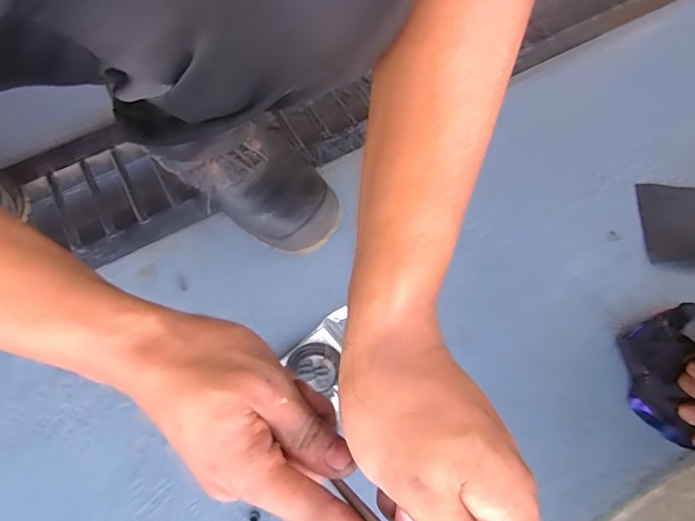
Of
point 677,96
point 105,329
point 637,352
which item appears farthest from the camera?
point 677,96

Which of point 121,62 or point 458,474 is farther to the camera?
point 121,62

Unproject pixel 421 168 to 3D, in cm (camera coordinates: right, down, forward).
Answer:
(3.4, -4.2, 21.3)

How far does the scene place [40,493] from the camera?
18.87 inches

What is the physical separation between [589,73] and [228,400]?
0.938 m

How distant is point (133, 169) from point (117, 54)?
45.5 cm

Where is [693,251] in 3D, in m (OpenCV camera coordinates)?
(0.411, -0.011, 0.560)

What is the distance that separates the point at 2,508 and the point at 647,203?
80.9cm

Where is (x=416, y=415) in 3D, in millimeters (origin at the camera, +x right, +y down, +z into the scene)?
(27, 61, 184)

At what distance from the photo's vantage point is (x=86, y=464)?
1.591 feet

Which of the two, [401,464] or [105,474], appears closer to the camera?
[401,464]

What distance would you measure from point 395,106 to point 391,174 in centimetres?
3.9

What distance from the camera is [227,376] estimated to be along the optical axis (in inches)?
8.86

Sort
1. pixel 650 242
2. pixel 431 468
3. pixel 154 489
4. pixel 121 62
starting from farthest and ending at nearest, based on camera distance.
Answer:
1. pixel 650 242
2. pixel 154 489
3. pixel 121 62
4. pixel 431 468

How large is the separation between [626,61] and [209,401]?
37.35 inches

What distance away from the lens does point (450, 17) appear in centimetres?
21.7

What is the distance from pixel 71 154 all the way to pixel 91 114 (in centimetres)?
6.0

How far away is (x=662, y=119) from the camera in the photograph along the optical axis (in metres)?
0.792

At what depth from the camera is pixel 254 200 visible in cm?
51.9

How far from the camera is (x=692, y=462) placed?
0.486 meters

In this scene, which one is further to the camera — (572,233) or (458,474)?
(572,233)

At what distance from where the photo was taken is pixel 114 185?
0.615 meters

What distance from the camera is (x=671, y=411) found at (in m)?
0.501
